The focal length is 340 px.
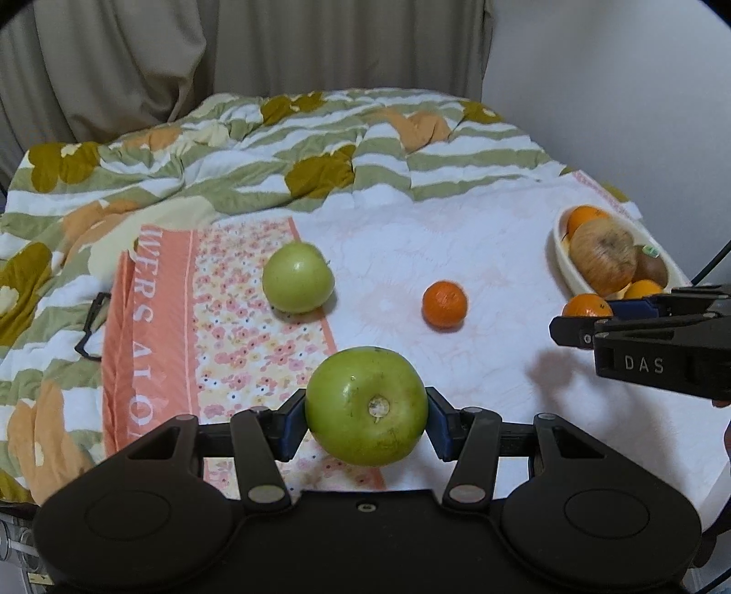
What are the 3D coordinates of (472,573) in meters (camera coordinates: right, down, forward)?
(0.016, 0.040, 0.041)

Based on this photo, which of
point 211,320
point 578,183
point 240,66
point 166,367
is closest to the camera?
point 166,367

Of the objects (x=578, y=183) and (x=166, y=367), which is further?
(x=578, y=183)

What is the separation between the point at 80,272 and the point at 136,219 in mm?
161

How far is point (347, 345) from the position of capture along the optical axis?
0.257 metres

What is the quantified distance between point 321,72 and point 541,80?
84.8cm

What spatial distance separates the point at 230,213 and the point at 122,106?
0.816 metres

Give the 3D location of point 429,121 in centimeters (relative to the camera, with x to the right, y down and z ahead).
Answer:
(17.8, -56.9, 85.7)

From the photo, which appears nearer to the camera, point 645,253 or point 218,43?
point 645,253

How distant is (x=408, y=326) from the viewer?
0.885 feet

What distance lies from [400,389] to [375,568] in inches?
3.31

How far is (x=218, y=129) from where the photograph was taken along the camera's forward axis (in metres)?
0.822

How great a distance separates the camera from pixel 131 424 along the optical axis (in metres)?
0.200

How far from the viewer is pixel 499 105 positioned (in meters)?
1.141

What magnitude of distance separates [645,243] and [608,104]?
0.753m

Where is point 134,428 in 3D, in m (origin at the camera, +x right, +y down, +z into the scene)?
(-0.171, 0.081, 0.199)

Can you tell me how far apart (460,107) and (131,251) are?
1.067 metres

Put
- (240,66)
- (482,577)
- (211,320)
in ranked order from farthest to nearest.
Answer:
(240,66)
(211,320)
(482,577)

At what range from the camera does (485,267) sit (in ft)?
1.021

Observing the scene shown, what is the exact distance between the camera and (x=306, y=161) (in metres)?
0.712

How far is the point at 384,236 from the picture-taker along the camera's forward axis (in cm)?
33.0

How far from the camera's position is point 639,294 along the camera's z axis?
24.3 cm
